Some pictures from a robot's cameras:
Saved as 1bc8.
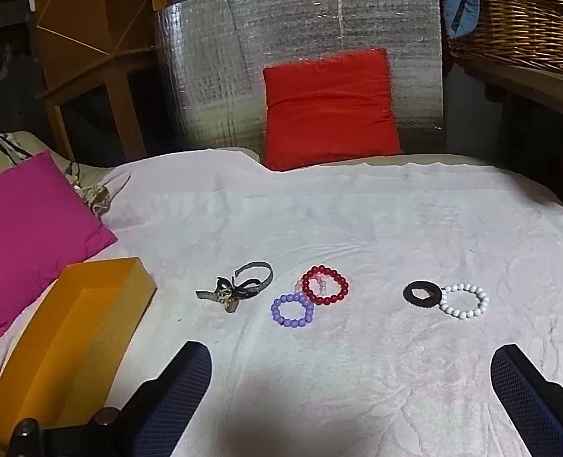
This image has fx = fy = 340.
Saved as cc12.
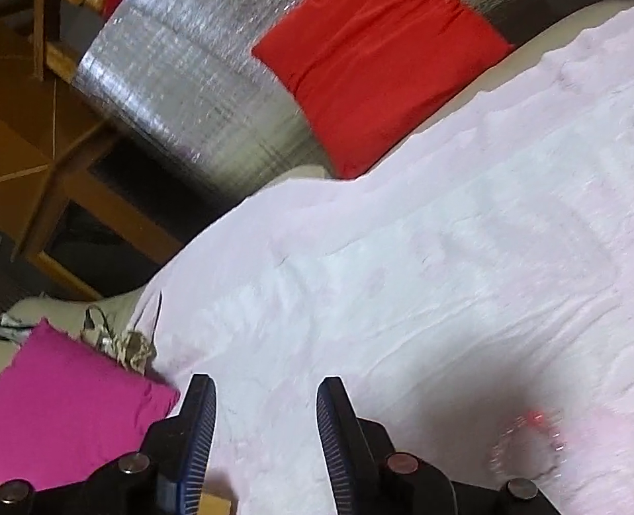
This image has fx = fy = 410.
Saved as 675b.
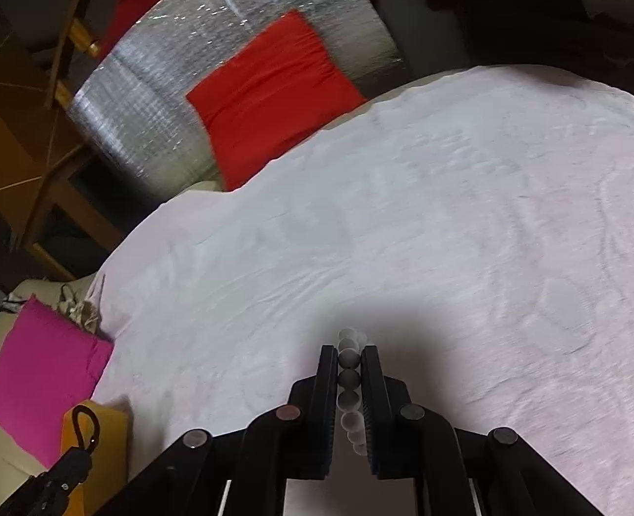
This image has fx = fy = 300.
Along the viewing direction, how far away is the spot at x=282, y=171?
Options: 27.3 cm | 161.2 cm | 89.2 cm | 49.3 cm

49.3 cm

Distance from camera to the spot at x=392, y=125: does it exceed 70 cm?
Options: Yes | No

No

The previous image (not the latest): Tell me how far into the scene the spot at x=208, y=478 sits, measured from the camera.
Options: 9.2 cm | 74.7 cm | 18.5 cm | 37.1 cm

37.1 cm

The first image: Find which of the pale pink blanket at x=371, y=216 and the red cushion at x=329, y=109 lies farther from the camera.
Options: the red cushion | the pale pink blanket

the red cushion

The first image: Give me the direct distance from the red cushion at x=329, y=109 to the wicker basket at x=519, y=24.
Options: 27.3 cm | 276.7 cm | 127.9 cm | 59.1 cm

59.1 cm

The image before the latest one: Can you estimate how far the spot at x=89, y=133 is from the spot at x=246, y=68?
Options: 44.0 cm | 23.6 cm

44.0 cm

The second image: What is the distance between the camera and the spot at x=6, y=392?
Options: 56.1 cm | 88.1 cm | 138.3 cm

56.1 cm

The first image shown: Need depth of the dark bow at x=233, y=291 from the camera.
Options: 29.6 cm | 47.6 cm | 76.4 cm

47.6 cm

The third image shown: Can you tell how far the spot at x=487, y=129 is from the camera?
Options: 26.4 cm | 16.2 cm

26.4 cm

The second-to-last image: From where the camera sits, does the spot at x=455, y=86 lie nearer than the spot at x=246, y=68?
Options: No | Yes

Yes

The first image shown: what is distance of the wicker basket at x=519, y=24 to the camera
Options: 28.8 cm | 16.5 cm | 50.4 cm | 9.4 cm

50.4 cm

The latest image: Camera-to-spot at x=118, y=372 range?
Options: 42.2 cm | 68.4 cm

42.2 cm

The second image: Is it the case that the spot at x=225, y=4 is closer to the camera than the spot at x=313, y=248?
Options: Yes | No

No

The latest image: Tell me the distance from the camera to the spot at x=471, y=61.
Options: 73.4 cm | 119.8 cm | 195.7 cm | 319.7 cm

73.4 cm

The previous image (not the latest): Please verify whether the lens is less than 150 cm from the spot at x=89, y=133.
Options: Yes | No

Yes

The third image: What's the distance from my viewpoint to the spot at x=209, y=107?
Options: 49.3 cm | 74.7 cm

74.7 cm

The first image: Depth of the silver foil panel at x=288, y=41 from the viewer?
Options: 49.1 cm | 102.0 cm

102.0 cm

